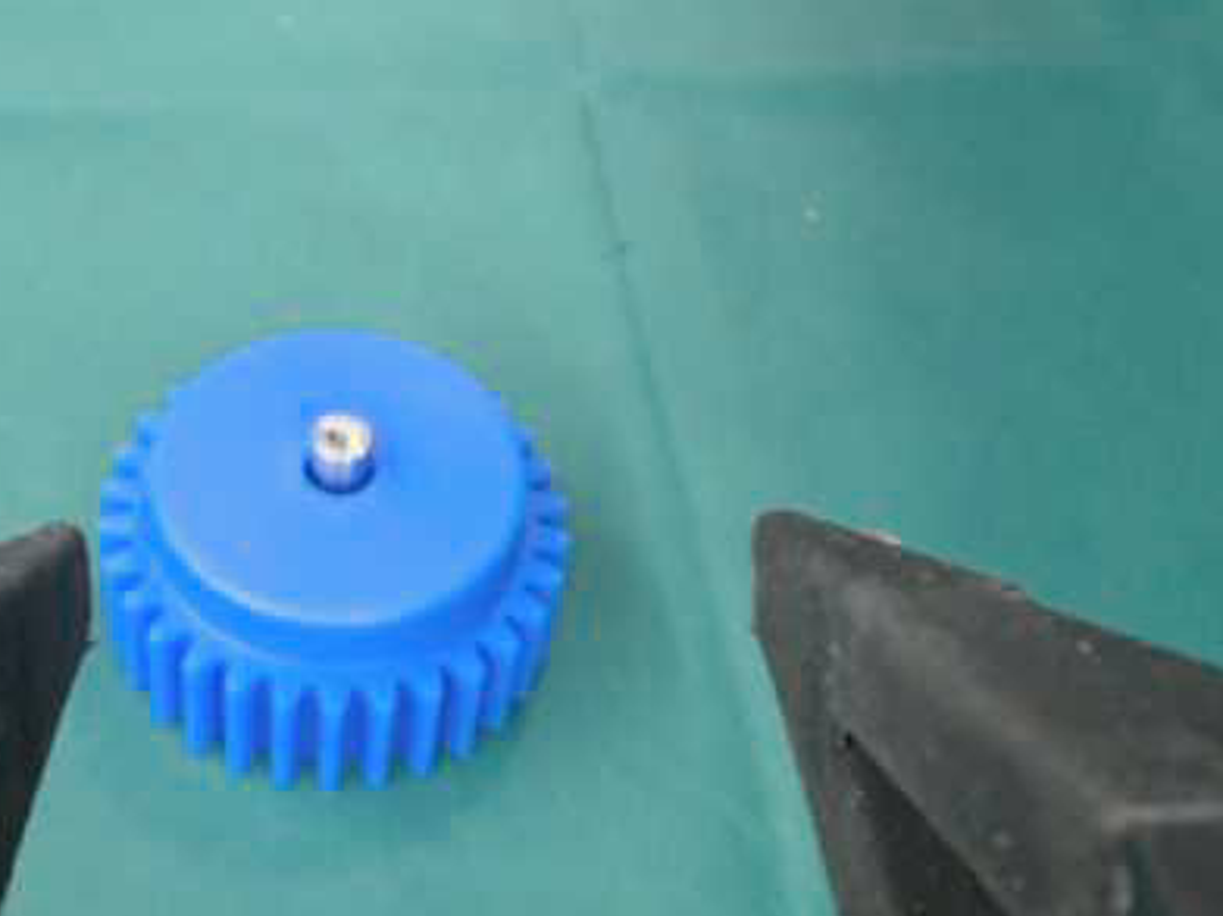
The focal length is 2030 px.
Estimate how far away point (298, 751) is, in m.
0.379
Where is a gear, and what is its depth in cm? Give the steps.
Pixel: (336, 520)
Endpoints: (334, 332), (334, 786)
Size in pixels = 786 - 332 = 454 px
Actual size ≈ 9.0 cm
Depth = focal length · actual size / size in pixels = 2030 · 9.0 / 454 = 40.2 cm
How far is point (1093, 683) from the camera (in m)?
0.105
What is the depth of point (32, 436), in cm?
43.2
